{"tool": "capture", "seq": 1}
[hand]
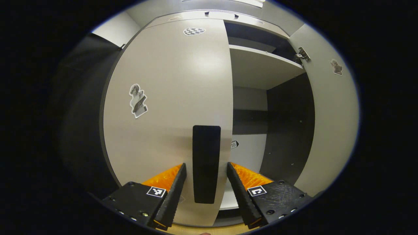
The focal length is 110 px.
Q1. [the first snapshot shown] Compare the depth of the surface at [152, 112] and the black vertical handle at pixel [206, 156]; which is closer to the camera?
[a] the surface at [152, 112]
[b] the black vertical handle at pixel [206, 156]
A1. b

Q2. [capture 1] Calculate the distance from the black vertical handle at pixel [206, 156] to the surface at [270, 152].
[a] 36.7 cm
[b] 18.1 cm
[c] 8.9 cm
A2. a

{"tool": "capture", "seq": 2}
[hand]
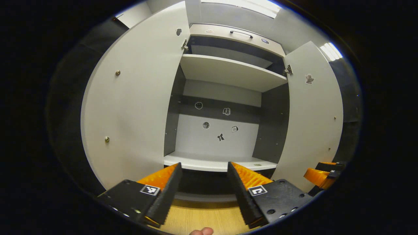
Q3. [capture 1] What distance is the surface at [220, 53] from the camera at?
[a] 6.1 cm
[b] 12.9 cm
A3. b

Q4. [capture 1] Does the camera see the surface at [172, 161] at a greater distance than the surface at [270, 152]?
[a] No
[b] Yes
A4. a

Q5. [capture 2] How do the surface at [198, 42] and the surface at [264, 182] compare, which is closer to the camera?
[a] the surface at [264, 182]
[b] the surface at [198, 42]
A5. a

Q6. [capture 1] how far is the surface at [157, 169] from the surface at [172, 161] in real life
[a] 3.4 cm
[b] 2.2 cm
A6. a

